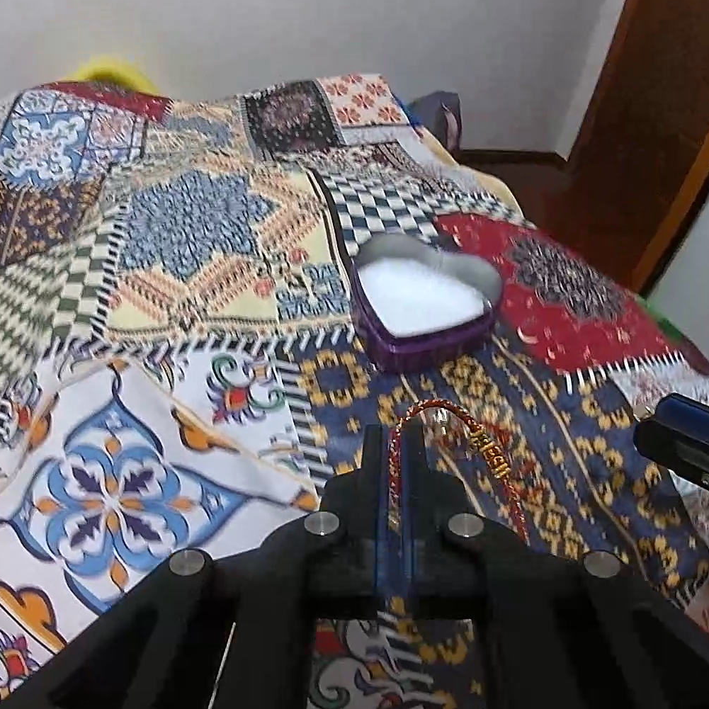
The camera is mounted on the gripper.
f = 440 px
From the patchwork bedspread at pixel (149, 375) to the purple heart-shaped box at pixel (393, 353) it is 13.8 cm.
For the purple heart-shaped box, the width is 8.8 cm.
The depth of the purple heart-shaped box is 24.5 cm.
